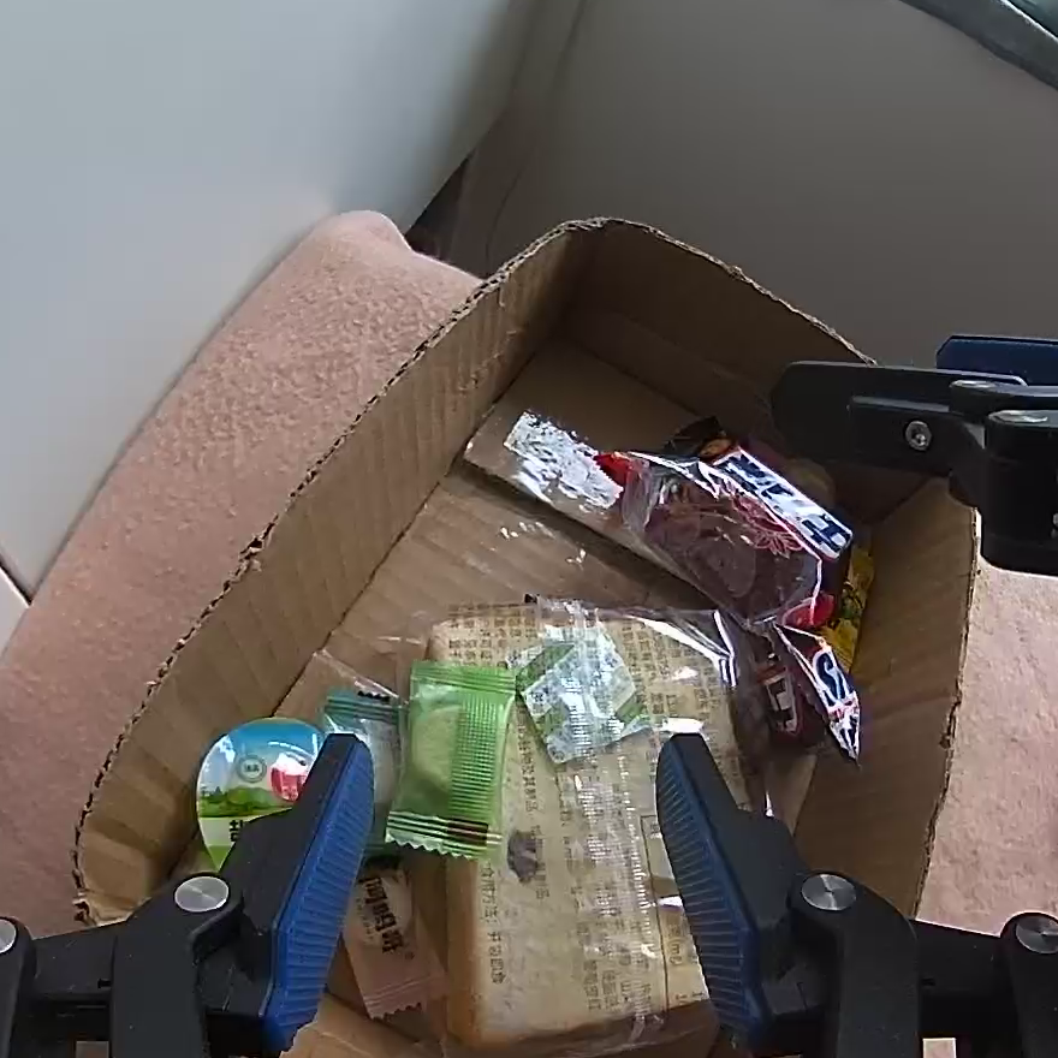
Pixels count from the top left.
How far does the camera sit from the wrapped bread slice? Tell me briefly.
Depth: 6.3 inches.

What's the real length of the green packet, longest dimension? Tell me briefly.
1.8 inches.

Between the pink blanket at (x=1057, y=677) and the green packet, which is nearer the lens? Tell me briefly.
Should be the green packet.

